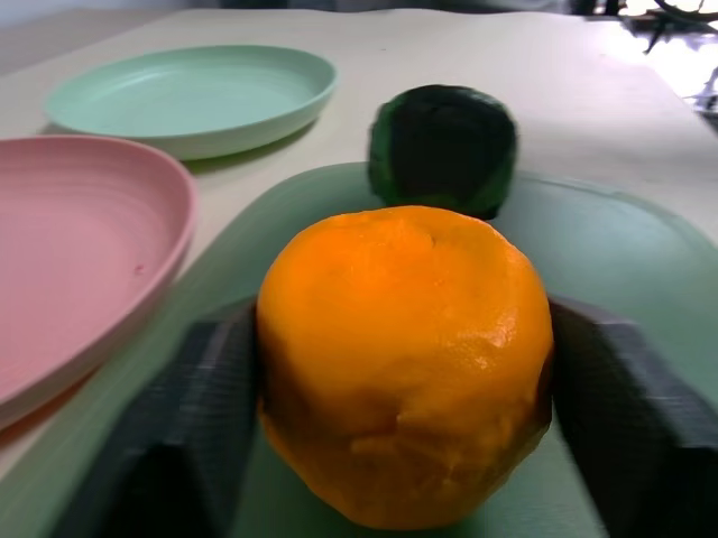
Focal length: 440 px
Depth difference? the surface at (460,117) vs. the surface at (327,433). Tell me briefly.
9.0 centimeters.

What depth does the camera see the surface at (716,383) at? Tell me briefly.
Depth: 12.1 centimeters.

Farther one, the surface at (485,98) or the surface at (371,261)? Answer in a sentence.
The surface at (485,98), it's more distant.

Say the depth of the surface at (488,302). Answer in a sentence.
It's 7.9 centimeters away.

